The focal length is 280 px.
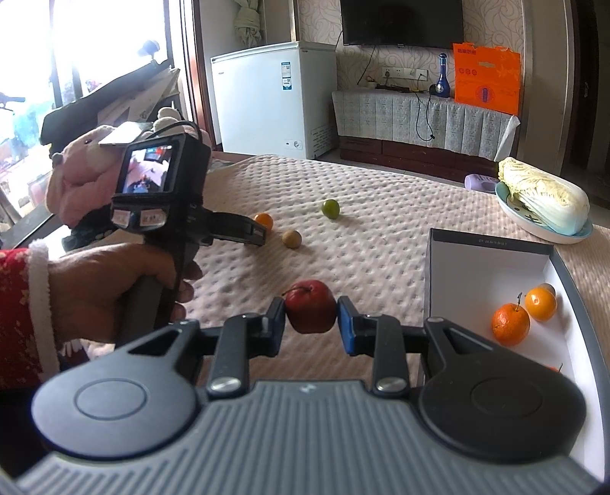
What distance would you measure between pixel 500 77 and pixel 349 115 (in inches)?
41.17

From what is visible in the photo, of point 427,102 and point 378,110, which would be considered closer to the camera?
point 427,102

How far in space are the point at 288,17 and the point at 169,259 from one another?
2.59 meters

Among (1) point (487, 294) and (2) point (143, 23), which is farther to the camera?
(2) point (143, 23)

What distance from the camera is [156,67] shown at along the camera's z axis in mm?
1045

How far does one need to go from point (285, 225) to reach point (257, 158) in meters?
0.33

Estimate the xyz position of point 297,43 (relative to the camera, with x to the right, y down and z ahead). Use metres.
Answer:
(-0.072, -1.176, 1.464)

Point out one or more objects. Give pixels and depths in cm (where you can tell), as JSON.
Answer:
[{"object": "cabbage", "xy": [545, 198], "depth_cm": 32.7}, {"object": "short upright stem", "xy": [519, 302]}, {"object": "red apple", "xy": [311, 307], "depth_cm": 12.9}]

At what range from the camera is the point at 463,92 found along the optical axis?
1330 millimetres

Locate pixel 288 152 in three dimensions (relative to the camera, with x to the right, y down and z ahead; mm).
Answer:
(-147, -575, 1945)

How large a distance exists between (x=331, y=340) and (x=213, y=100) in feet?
7.90

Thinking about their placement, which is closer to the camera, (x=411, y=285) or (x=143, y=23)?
(x=411, y=285)

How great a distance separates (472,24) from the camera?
129.5 centimetres

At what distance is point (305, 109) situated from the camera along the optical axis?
5.688ft

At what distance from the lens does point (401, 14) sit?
4.824 feet

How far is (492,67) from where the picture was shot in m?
1.11

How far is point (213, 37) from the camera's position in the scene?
1.90 metres

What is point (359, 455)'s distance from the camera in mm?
36
